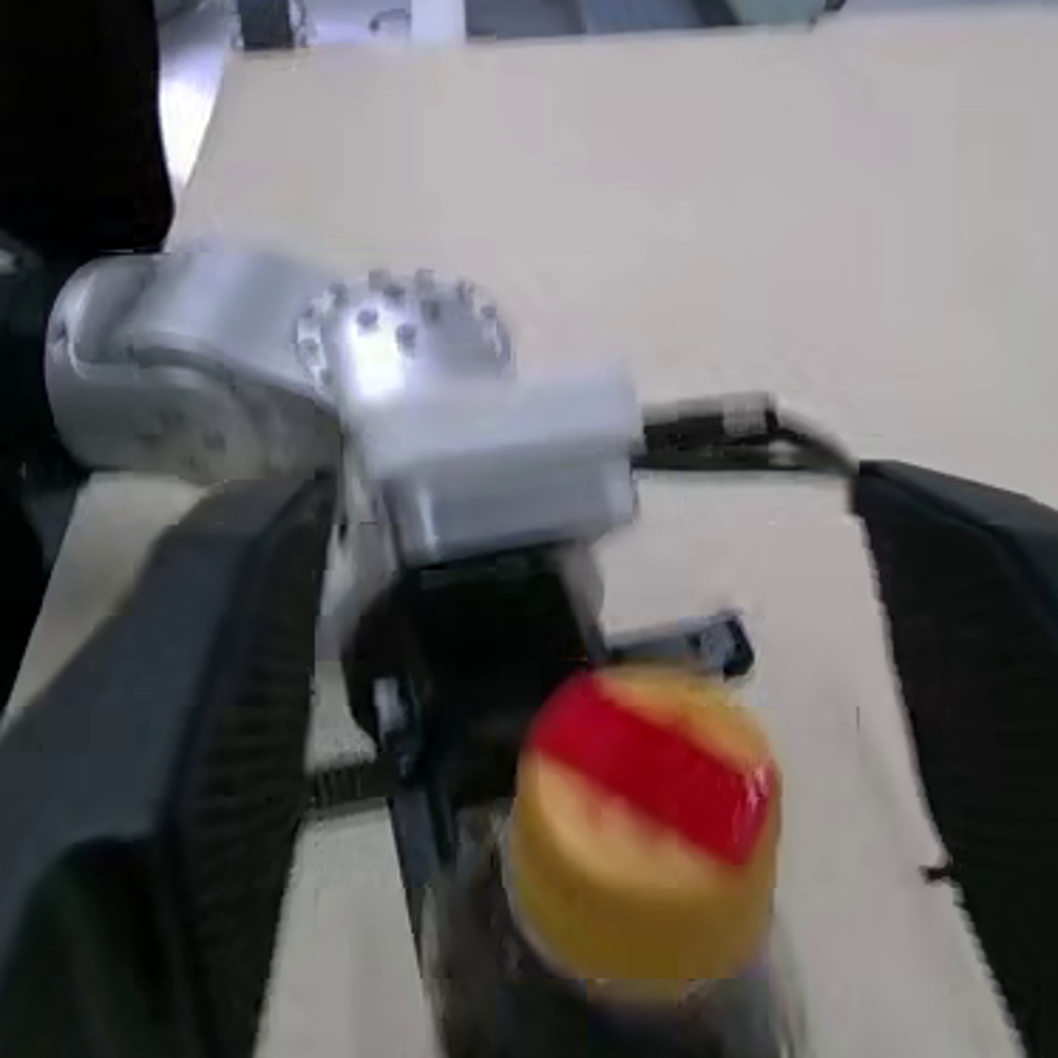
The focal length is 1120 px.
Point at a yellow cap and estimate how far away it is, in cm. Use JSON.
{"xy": [639, 872], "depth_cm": 11.5}
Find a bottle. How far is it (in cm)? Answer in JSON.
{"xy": [599, 934], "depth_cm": 11.8}
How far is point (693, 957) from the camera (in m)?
0.117
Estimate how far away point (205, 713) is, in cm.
6.4
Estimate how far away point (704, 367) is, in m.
0.443
